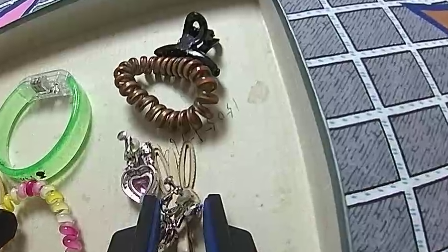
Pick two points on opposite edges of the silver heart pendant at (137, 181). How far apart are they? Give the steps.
True span ≈ 1.8 cm
Edge pixels: (124, 192), (154, 169)
Span in the image = √((154 - 124)² + (192 - 169)²) = 38 px
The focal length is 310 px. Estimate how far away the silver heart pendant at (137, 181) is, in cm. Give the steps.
Distance = focal length × true span / span in the image = 310 × 1.8 / 38 = 14.7 cm
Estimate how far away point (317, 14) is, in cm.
17.4
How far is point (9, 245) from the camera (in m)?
0.153
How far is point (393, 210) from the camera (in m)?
0.112
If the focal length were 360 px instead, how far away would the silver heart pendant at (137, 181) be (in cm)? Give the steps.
Distance = focal length × true span / span in the image = 360 × 1.8 / 38 = 17.1 cm
